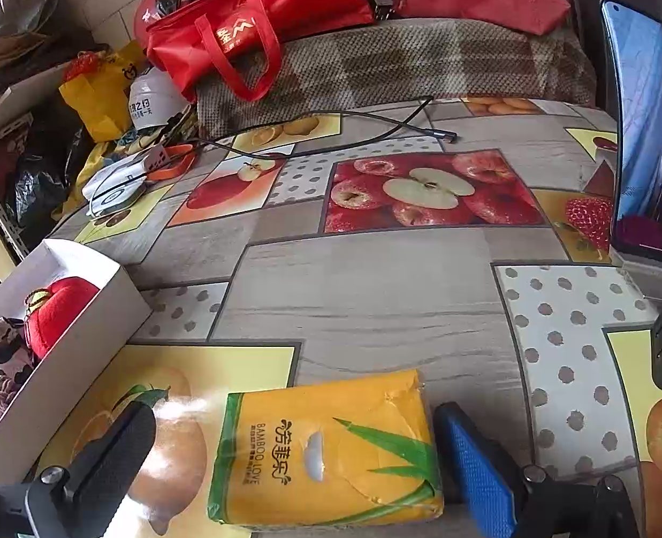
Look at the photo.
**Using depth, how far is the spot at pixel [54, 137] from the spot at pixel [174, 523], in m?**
1.143m

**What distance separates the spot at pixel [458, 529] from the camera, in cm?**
8.1cm

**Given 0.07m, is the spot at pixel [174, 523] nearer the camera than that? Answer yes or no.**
No

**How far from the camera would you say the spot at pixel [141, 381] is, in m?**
0.154m

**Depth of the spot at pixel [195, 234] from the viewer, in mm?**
262mm

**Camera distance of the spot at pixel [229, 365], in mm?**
153mm

